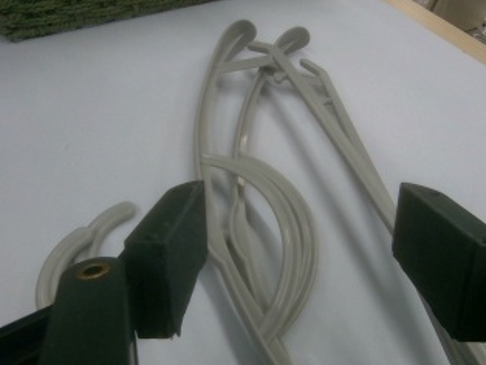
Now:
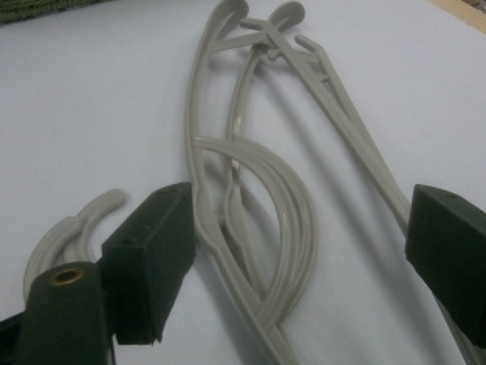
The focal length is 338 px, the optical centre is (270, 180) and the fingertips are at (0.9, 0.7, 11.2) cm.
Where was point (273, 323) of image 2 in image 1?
[274, 336]
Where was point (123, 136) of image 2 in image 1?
[133, 151]
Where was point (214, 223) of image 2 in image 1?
[220, 237]
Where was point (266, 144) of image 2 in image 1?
[271, 163]
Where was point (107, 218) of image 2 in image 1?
[117, 230]
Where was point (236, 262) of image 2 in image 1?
[240, 276]
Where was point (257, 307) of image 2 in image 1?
[260, 320]
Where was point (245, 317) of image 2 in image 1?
[248, 330]
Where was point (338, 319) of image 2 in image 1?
[336, 333]
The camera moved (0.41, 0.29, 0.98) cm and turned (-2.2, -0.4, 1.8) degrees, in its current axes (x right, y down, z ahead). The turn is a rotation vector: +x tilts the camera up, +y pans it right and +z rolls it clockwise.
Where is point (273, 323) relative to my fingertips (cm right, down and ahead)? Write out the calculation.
Match in image 1: (274, 336)
Lens distortion: small
With the camera's turn undone = (274, 336) rotated by (2.2, 0.4, -1.8) degrees = (281, 320)
Parallax in x = 281 - 273 = 8 px, too small to triangulate
Depth ≈ 16.2 cm
Right of the camera = (x - centre x) × depth / focal length = (273 - 270) × 16.2 / 338 = 0.1 cm
Down from the camera = (y - centre y) × depth / focal length = (323 - 180) × 16.2 / 338 = 6.9 cm
Offset = (right, down, depth) - fingertips = (0.1, 6.9, 16.2) - (0.9, 0.7, 11.2) = (-0.8, 6.2, 5.0) cm
Between the fingers? no
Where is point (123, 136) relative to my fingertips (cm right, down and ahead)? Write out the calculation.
Match in image 1: (133, 151)
Lens distortion: small, but the point shifts too little to triangulate reliably
Depth ≈ 22.5 cm
Right of the camera = (x - centre x) × depth / focal length = (123 - 270) × 22.5 / 338 = -9.8 cm
Down from the camera = (y - centre y) × depth / focal length = (136 - 180) × 22.5 / 338 = -2.9 cm
Offset = (right, down, depth) - fingertips = (-9.8, -2.9, 22.5) - (0.9, 0.7, 11.2) = (-10.7, -3.6, 11.3) cm
Between the fingers? no
